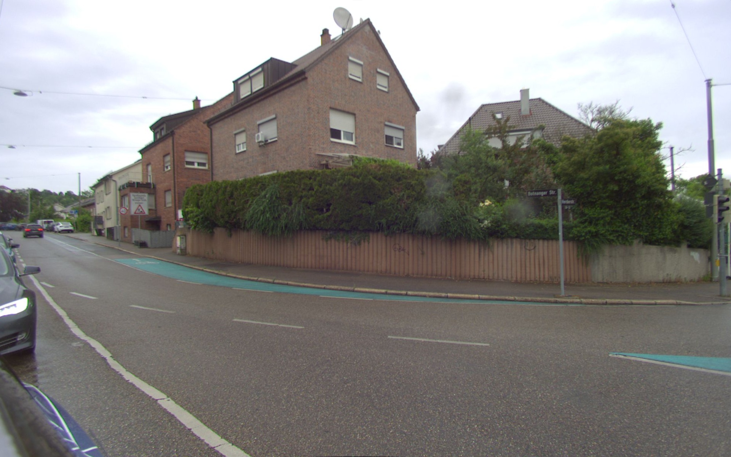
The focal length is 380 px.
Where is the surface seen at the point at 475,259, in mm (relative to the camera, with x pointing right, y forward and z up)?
(4321, 14192, -1167)

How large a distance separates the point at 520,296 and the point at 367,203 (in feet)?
21.2

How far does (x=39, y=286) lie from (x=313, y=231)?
8.90m

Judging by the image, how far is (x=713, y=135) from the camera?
16.9 m

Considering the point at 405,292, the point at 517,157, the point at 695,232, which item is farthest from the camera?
the point at 517,157

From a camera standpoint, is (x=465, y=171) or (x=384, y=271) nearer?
(x=384, y=271)

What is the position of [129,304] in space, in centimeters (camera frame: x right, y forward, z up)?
(-507, 835, -166)

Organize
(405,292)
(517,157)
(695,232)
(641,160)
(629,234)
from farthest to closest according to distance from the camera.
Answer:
(517,157), (695,232), (629,234), (641,160), (405,292)

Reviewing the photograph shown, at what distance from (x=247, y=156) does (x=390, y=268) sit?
39.6 feet

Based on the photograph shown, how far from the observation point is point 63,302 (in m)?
8.68

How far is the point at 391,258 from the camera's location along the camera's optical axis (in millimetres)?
14671

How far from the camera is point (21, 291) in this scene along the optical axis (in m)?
4.80

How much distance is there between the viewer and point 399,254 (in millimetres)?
14604

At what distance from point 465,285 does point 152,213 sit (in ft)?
98.7

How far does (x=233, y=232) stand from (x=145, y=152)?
22.9 metres

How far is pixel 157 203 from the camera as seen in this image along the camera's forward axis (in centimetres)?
3304

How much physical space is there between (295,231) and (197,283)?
14.8ft

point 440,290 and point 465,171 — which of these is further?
point 465,171

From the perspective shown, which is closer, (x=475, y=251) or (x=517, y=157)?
(x=475, y=251)

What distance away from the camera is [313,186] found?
15.2 metres

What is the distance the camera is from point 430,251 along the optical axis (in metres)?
14.4

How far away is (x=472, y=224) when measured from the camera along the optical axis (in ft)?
45.5

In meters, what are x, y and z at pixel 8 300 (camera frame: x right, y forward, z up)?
(-4.10, 4.44, -0.83)
